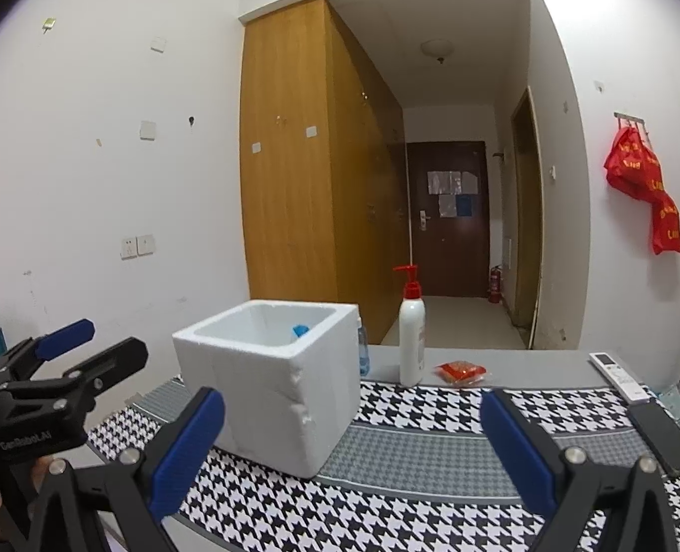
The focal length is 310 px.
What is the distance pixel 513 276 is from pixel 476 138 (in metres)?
1.887

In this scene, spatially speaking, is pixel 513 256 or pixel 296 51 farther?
pixel 513 256

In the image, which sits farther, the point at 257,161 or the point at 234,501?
the point at 257,161

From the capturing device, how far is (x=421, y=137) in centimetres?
363.1

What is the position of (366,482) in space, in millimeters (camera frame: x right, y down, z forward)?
(28, 225, 279)

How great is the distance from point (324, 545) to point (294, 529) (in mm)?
36

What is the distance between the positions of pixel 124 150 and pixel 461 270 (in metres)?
3.750

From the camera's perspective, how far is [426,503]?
23.4cm

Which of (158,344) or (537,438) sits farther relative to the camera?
(158,344)

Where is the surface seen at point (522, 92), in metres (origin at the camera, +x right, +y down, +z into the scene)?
(1.402, -1.494, 1.761)

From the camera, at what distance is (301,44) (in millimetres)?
1422

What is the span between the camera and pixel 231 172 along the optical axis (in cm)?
164.4

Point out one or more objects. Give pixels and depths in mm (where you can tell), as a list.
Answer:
- white pump bottle (411, 337): 460 mm
- black phone (662, 438)
- clear bottle (361, 352)
- white remote (620, 374)

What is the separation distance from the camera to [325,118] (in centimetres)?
147.3

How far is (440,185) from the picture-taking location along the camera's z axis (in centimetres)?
366.1

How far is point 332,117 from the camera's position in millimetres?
1521

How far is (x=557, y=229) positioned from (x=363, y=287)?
4.355 feet

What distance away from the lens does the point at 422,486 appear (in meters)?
0.261
